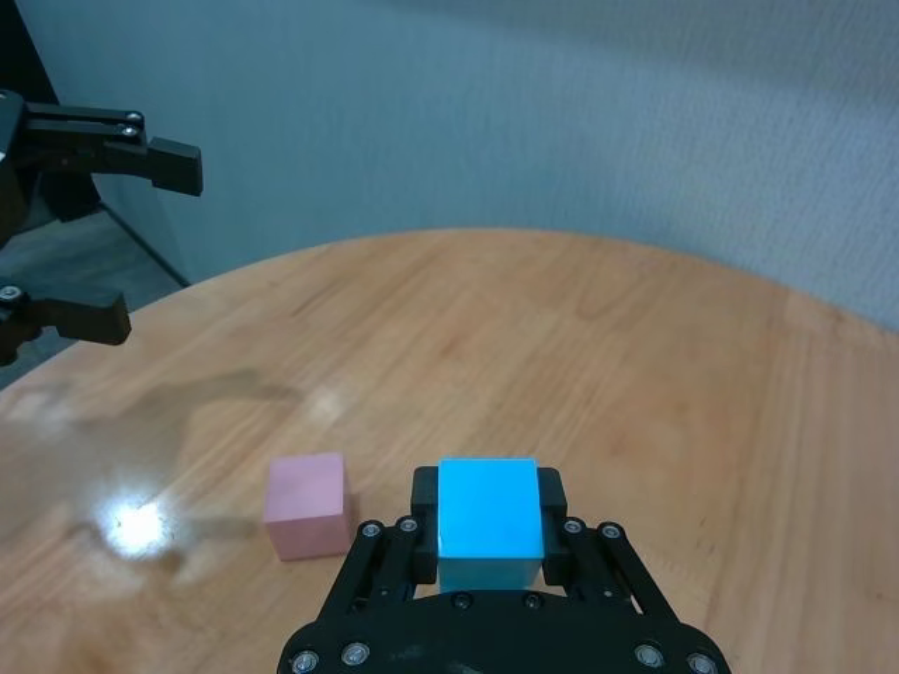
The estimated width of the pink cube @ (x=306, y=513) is 3.2 centimeters.
